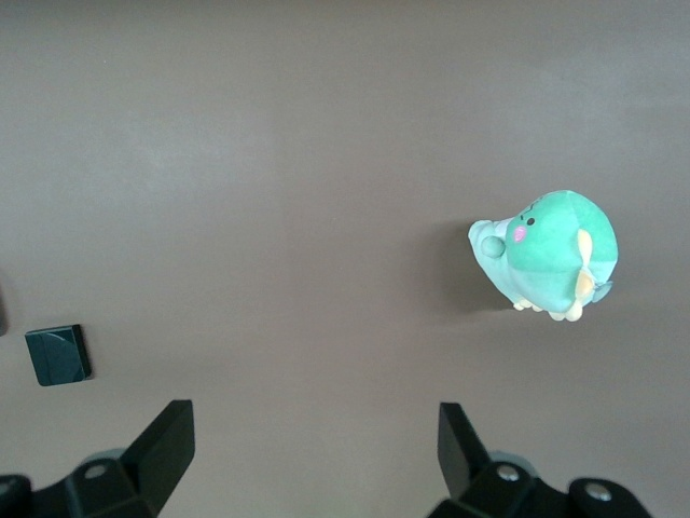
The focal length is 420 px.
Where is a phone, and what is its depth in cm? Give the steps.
Location: (57, 355)
Opposite edges: (52, 329), (66, 383)
Size in the image = sqrt((66 - 52)^2 + (383 - 329)^2) = 56 px
Real size ≈ 8.3 cm
Depth = focal length * real size / size in the image = 420 * 8.3 / 56 = 62.3 cm
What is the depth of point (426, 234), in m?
0.577
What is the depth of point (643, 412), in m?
0.610
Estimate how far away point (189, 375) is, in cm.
61.8
